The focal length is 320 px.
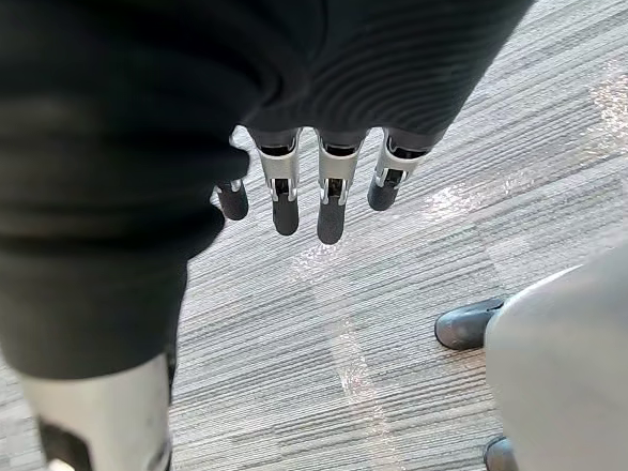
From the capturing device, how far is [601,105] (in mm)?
499

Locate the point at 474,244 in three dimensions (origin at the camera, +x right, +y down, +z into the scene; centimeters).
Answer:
(25.7, 1.5, 52.7)

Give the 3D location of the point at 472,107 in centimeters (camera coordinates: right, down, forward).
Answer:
(26.4, -21.3, 55.4)

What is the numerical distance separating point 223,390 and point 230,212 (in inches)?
23.13

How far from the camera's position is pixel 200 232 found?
5.6 centimetres

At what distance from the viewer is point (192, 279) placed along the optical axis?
0.718m

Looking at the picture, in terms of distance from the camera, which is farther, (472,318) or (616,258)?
(472,318)

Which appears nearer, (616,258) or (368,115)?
(368,115)

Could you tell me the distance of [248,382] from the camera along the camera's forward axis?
63.4 centimetres

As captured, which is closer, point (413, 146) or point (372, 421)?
point (413, 146)

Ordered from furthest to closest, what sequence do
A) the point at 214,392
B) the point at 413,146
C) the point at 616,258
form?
the point at 214,392, the point at 616,258, the point at 413,146

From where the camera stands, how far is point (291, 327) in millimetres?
618

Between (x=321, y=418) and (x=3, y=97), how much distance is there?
64.2 cm

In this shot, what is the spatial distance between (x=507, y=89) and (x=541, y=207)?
20.1 cm

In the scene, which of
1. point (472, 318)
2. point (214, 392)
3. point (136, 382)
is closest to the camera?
point (136, 382)

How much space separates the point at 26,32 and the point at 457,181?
0.585m

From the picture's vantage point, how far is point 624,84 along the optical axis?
0.493m

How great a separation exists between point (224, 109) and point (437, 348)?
558mm

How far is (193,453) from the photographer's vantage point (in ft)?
2.158

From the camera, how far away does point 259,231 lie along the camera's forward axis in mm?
671

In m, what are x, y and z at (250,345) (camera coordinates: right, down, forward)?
(-0.127, 0.220, 0.643)

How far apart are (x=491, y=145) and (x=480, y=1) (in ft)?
1.855

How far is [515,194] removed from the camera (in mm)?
519
